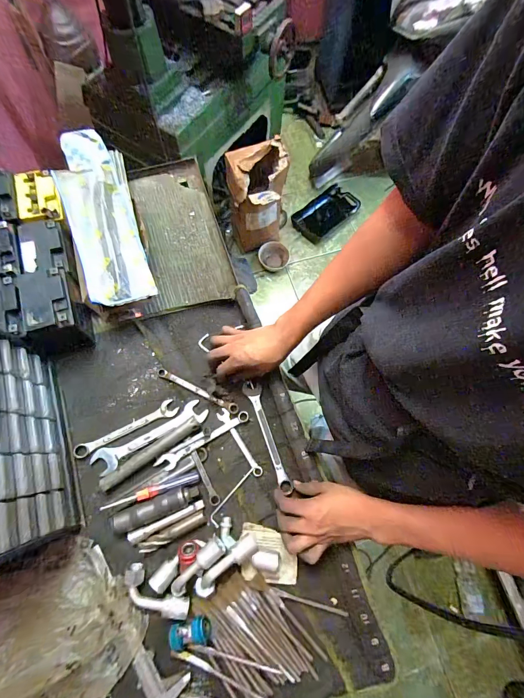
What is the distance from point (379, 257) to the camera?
44.3 centimetres

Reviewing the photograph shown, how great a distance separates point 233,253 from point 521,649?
5.840ft

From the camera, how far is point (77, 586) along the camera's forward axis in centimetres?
47.0

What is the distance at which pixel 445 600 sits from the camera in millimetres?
1112

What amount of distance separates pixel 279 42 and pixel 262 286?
0.804 m

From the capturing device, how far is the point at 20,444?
44.3 centimetres

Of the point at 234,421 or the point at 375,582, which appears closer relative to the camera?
the point at 234,421

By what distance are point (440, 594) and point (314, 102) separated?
2242 mm

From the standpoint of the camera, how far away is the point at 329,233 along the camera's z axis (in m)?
1.560

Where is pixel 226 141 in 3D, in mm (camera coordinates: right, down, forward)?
(-135, -785, 1239)

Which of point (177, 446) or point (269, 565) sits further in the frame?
point (177, 446)

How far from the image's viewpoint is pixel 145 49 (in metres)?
0.943

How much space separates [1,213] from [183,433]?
49.8cm

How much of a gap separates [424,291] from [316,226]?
136.9 centimetres

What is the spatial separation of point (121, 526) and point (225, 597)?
0.187m

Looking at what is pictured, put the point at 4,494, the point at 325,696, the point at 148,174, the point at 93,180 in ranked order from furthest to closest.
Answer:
the point at 148,174
the point at 93,180
the point at 325,696
the point at 4,494

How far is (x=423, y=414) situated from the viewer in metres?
0.317

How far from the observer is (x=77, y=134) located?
60.6 centimetres

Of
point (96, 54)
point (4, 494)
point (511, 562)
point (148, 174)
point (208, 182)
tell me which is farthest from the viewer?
point (96, 54)

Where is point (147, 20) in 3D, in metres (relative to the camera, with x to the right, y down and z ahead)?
(-0.312, -0.895, 0.892)

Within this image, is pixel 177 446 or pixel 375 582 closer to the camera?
pixel 177 446

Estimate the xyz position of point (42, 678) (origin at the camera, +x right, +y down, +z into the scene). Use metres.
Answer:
(-0.272, 0.409, 0.406)

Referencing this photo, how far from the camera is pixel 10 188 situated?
589 mm
